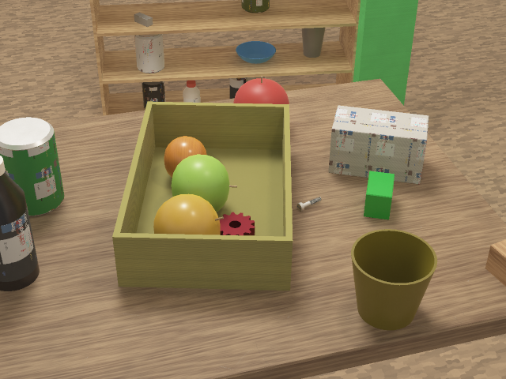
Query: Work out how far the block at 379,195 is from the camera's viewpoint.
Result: 102.2 centimeters
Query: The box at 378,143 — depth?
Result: 108.1 centimeters
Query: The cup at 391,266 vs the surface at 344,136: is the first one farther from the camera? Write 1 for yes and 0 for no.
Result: 0
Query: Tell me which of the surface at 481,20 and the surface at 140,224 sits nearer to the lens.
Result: the surface at 140,224
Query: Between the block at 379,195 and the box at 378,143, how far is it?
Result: 9.2 centimeters
